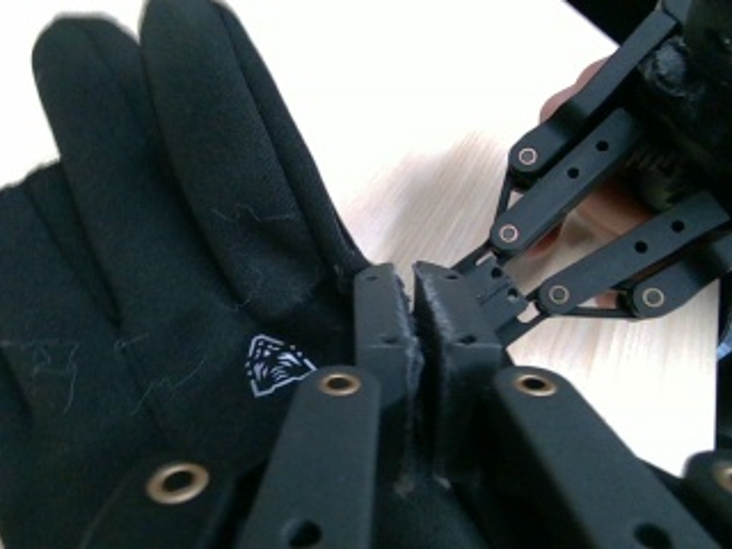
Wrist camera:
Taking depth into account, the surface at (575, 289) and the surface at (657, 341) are 13 cm apart.
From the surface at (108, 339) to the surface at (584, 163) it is 14 cm.
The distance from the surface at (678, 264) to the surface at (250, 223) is 12 cm.
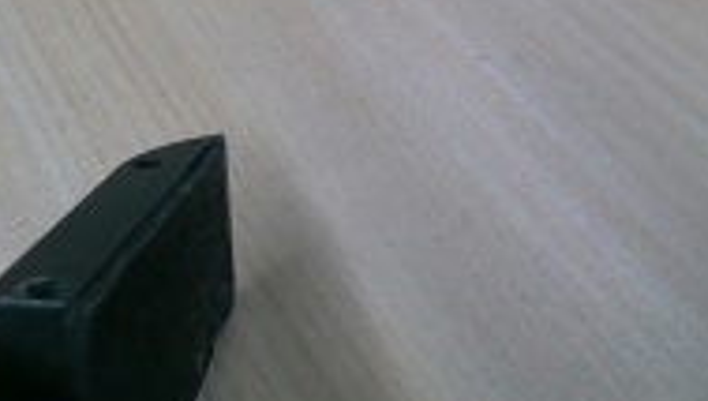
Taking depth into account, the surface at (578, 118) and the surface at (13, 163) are 8 cm apart.
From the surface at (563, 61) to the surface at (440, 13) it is 2 cm.
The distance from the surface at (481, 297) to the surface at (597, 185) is 2 cm.
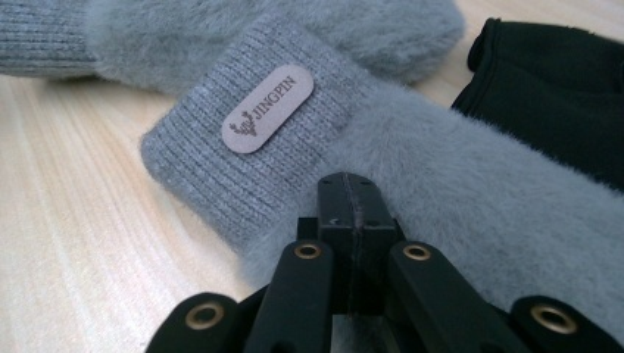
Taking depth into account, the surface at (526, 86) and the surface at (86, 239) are 18 cm apart.
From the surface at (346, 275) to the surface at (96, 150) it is 14 cm.
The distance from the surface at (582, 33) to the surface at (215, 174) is 16 cm.
